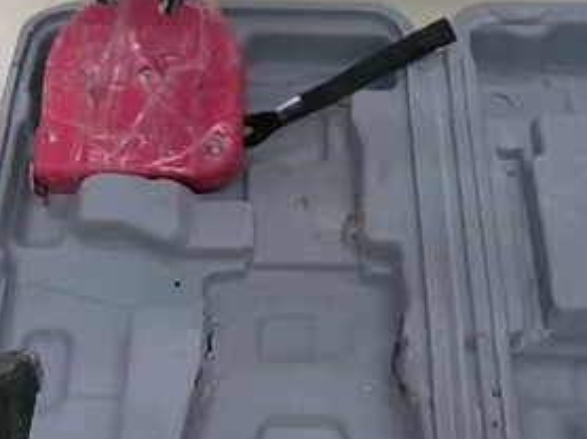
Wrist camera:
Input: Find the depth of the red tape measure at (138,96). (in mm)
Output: The red tape measure at (138,96) sits about 240mm away.
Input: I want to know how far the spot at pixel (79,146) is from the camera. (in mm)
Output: About 231mm.
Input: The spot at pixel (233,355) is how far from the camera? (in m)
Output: About 0.215m from the camera.
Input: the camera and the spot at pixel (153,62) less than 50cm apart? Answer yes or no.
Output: Yes.
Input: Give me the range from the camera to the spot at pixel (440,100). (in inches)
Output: I'd estimate 9.5in.
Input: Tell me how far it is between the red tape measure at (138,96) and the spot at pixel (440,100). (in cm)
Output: About 8.6cm.
